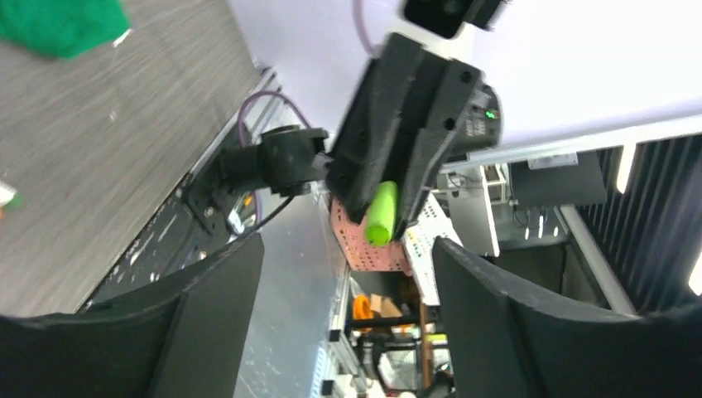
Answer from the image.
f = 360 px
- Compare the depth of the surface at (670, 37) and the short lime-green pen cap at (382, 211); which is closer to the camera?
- the short lime-green pen cap at (382, 211)
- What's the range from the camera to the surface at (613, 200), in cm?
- 313.7 cm
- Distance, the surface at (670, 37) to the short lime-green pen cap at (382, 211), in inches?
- 30.5 in
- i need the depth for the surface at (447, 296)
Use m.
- 0.125 m
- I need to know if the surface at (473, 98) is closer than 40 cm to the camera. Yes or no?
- yes
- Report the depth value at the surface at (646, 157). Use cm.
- 274.7 cm
